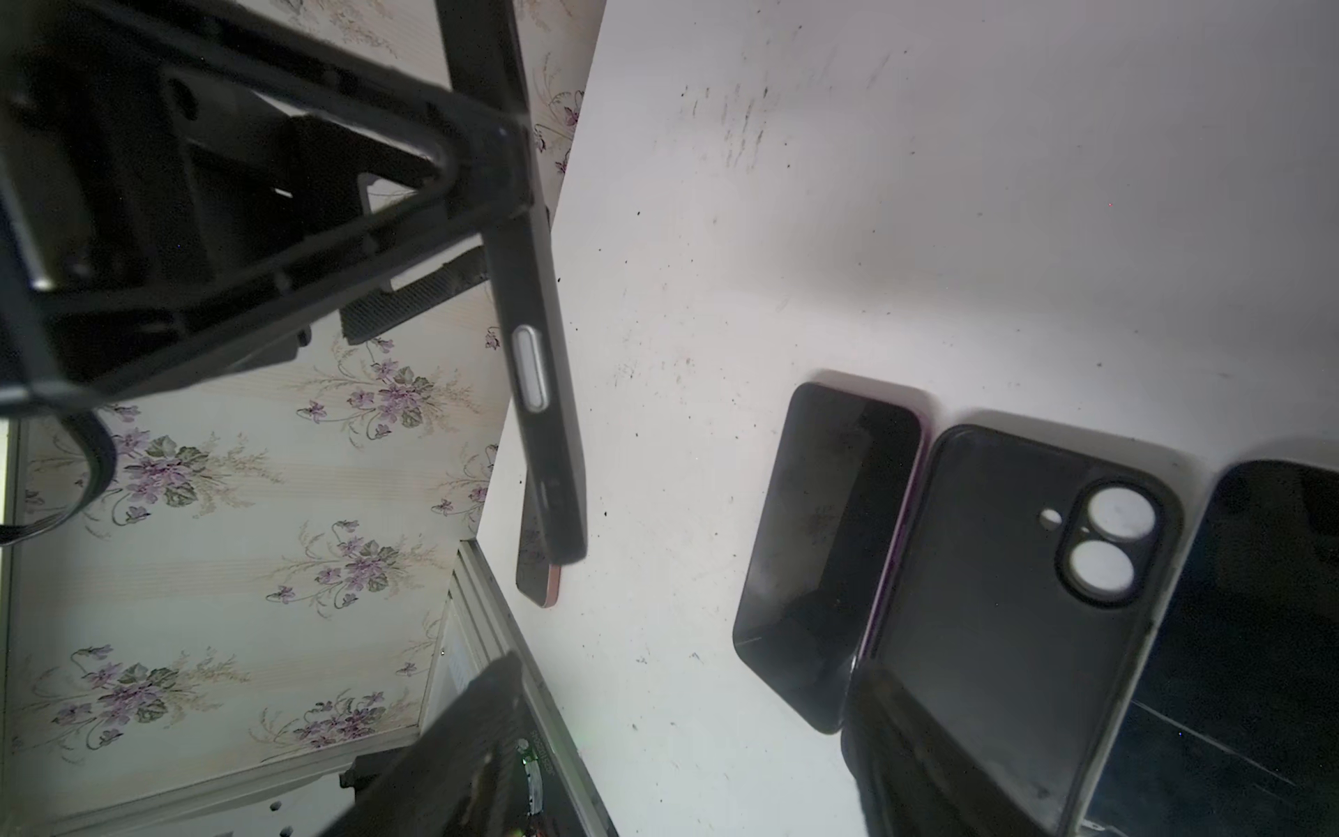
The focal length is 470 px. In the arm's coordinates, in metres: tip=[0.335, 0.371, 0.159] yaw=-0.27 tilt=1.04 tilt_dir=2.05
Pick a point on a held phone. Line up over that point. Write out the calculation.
Held phone: at (542, 378)
Where the gripper would land: (947, 601)
Gap right in the picture ≈ -0.019 m
Gap up in the picture ≈ 0.060 m
Picture right, in the arm's axes = (cos(yaw), sin(yaw)) = (cos(-0.27), sin(-0.27)) = (0.964, -0.267)
Picture up, in the arm's axes = (-sin(yaw), cos(yaw)) = (0.267, 0.964)
Move = gap right × picture right + gap up × picture up = -0.019 × (0.964, -0.267) + 0.060 × (0.267, 0.964) = (-0.002, 0.063) m
Goal = tip + move = (0.335, 0.371) + (-0.002, 0.063) = (0.333, 0.434) m
Length of the move = √((-0.002)² + 0.063²) = 0.063 m
Lined up before moving (within 0.02 m)? 0.063 ≥ 0.02, so no
